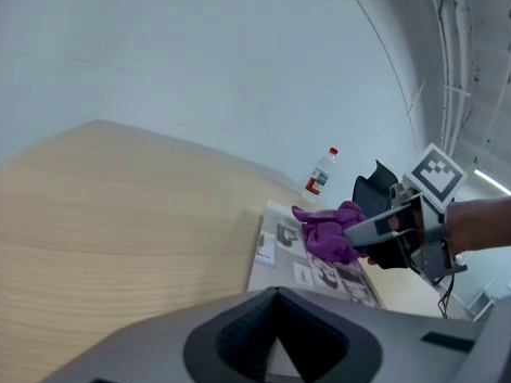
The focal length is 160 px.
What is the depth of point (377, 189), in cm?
107.4
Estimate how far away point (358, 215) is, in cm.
22.2
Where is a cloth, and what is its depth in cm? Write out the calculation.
Location: (323, 226)
Edge pixels: (328, 210), (334, 262)
Size in pixels = sqrt((334 - 328)**2 + (262 - 210)**2) = 52 px
Physical size ~ 7.1 cm
Depth = focal length * physical size / size in pixels = 160 * 7.1 / 52 = 21.8 cm
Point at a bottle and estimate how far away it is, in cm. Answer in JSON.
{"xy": [327, 164], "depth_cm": 62.1}
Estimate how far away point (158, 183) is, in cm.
25.8
